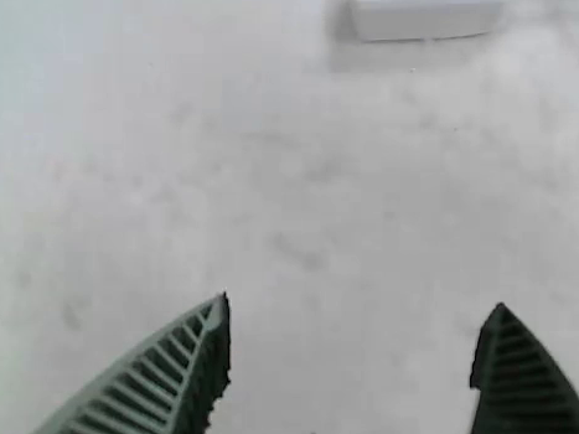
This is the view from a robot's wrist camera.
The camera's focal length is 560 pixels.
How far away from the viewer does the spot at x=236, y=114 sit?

20.5 cm

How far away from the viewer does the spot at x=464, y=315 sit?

16.2 cm

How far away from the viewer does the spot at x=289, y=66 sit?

20.6 cm

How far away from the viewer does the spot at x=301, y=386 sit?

16.7 cm

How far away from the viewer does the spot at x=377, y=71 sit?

19.5 cm

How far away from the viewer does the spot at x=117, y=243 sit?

20.0 cm

